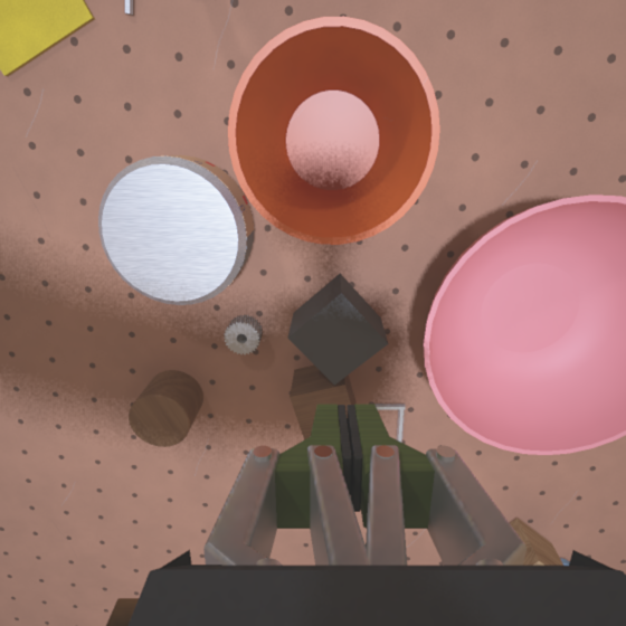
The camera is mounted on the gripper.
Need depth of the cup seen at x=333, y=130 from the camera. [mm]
249mm
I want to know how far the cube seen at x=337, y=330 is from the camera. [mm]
253mm
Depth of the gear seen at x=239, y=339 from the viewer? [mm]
293mm
